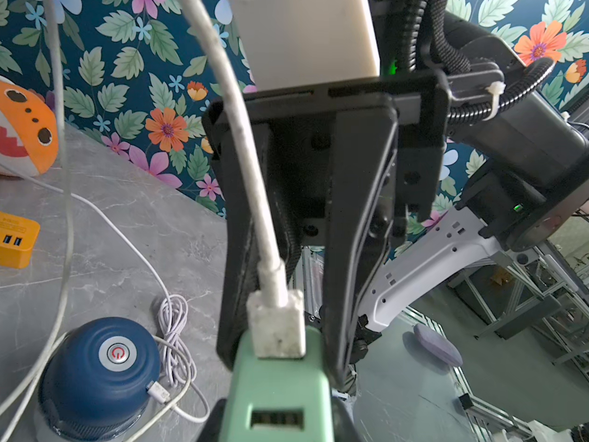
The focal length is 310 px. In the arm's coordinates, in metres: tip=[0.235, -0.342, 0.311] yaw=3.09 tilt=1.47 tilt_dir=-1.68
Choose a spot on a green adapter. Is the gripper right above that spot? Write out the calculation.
Green adapter: pixel (278, 433)
Going straight down, the gripper lands: below the picture
Error right in the picture ≈ -0.015 m
Error up in the picture ≈ -0.019 m (measured in the arm's xy plane; from this camera angle, the point appears above the landing spot)
Picture right, in the arm's axes = (cos(yaw), sin(yaw)) = (cos(3.09), sin(3.09)) = (-0.999, 0.052)
Picture up, in the arm's axes = (-sin(yaw), cos(yaw)) = (-0.052, -0.999)
Move = error right * picture right + error up * picture up = -0.015 * (-0.999, 0.052) + (-0.019) * (-0.052, -0.999) = (0.016, 0.018) m
Target = tip + move = (0.235, -0.342) + (0.016, 0.018) = (0.251, -0.324) m
Length of the move = sqrt(0.016^2 + 0.018^2) = 0.024 m
Lined up (within 0.02 m)? 0.024 >= 0.02, so no
